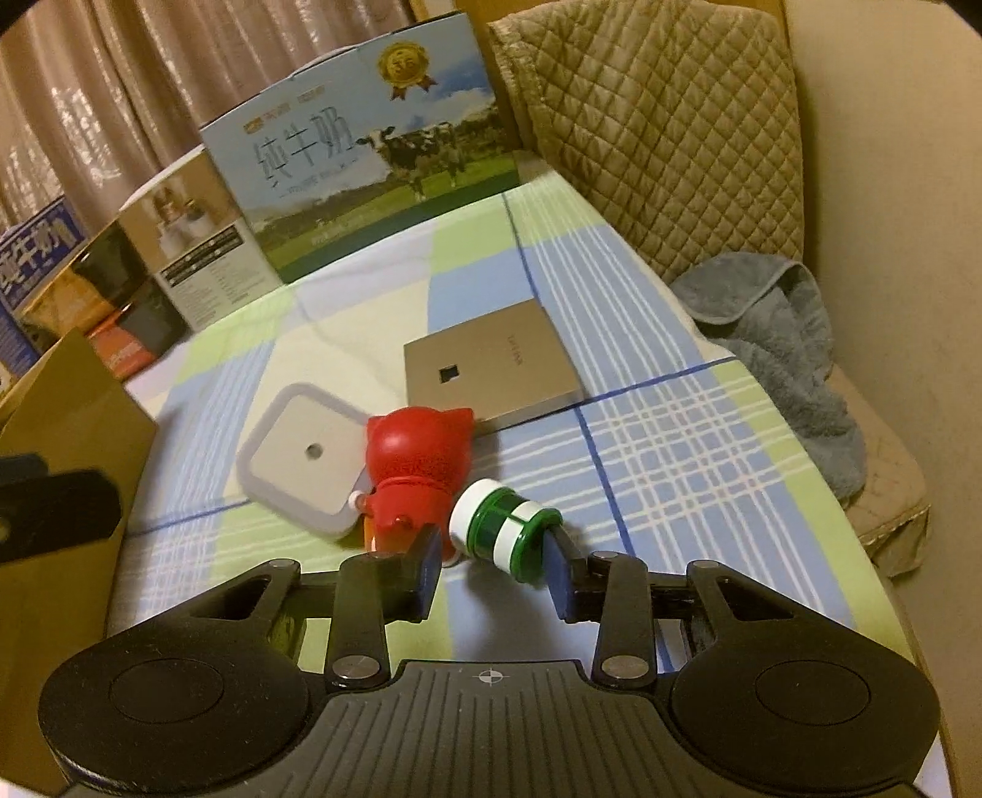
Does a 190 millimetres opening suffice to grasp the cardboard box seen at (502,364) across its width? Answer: yep
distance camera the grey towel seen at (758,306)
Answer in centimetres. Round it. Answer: About 52 centimetres.
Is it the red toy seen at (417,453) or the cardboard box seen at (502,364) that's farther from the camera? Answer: It's the cardboard box.
